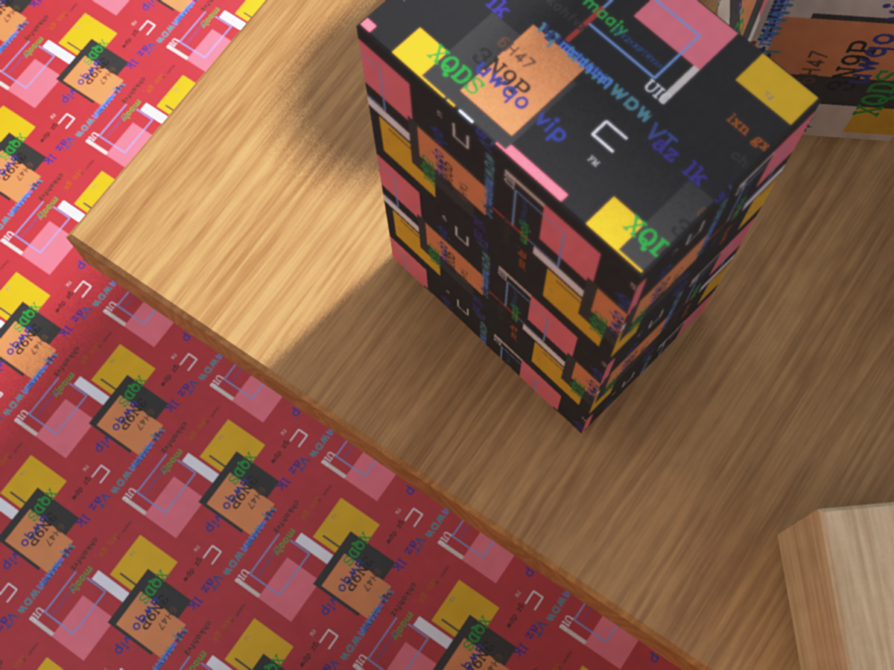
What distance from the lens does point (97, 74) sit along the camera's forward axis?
1.465m

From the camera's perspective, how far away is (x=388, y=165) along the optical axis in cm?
36.8

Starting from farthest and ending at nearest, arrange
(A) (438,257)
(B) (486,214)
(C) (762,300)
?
(C) (762,300) > (A) (438,257) > (B) (486,214)

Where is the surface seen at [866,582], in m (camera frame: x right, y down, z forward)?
(0.123, 0.073, 0.359)

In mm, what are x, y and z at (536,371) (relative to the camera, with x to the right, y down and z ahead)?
(30, 12, 412)

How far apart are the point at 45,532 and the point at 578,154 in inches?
44.70

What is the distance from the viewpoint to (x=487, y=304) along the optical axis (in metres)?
0.397

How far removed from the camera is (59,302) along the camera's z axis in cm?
137.7

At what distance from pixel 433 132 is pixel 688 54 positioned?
0.067 meters

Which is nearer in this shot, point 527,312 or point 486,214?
point 486,214

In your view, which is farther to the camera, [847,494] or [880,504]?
[847,494]

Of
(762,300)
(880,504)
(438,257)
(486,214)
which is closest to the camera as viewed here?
(486,214)

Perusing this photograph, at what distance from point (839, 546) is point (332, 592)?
96.3cm

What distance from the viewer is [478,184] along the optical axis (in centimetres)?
31.8

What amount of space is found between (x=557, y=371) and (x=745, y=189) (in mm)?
107

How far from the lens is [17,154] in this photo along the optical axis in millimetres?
1435

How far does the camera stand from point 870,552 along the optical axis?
0.362 metres

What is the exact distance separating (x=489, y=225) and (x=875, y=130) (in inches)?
7.64

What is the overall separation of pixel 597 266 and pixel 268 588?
41.08 inches

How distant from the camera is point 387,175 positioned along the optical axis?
0.376 metres

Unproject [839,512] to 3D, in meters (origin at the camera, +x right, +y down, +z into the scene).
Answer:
(0.117, 0.053, 0.365)

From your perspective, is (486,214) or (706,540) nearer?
(486,214)

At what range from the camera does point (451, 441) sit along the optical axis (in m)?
0.428
